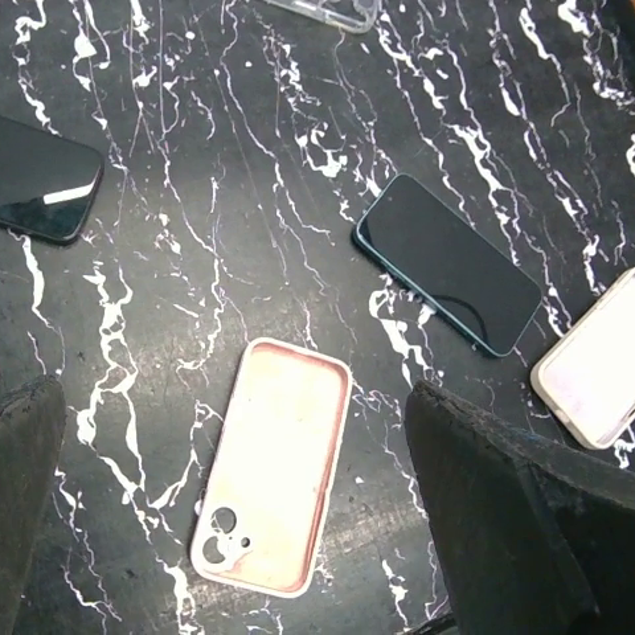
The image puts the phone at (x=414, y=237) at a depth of 0.427 meters.
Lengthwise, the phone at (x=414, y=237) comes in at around 0.149 meters.
